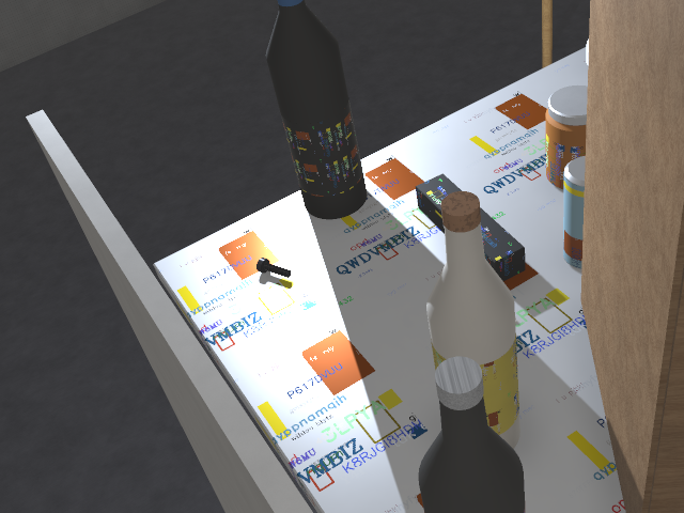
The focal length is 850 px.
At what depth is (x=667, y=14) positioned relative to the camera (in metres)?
0.460

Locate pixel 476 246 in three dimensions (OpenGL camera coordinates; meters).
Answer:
(0.106, 0.008, -0.669)

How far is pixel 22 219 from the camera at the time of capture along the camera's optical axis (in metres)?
2.664

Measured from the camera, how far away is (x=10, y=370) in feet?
7.190

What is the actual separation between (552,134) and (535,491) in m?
0.461

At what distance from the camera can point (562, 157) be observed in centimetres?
106.2

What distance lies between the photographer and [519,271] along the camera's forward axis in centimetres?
100.5

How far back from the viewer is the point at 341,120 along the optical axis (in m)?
1.049

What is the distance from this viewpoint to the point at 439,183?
109.5cm

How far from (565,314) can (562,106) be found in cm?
26.6

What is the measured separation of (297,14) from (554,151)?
0.363 metres

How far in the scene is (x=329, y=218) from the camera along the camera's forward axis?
113.9 centimetres

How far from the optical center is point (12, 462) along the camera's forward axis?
6.472ft

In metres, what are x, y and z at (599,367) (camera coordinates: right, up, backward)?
(0.263, -0.113, -0.858)

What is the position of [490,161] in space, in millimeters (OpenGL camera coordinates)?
(206, 132, -1173)
